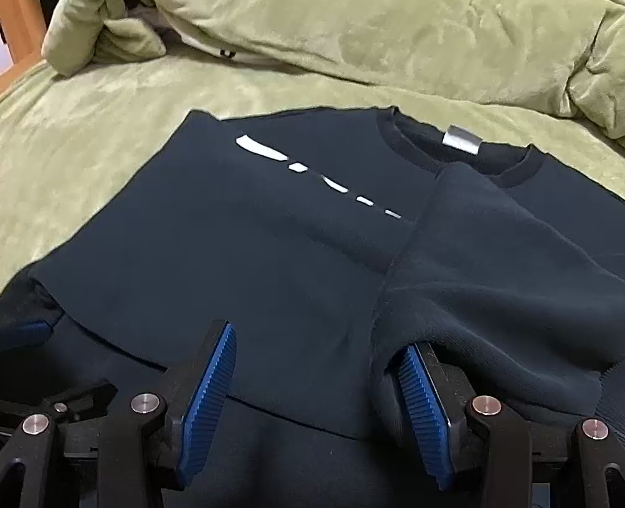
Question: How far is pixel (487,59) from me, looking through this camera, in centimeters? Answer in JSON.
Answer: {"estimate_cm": 39.6}

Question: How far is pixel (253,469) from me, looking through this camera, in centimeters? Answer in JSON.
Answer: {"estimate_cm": 18.0}

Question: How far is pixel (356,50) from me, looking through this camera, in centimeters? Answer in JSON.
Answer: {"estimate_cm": 43.8}

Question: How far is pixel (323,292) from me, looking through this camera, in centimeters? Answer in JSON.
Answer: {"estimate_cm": 24.5}

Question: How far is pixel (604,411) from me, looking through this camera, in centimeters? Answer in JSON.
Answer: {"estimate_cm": 17.1}

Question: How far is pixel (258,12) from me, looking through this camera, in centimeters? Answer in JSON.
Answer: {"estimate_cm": 45.2}

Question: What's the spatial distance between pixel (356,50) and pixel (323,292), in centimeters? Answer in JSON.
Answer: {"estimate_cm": 34.5}

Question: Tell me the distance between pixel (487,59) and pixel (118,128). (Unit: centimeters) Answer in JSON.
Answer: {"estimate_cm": 47.1}

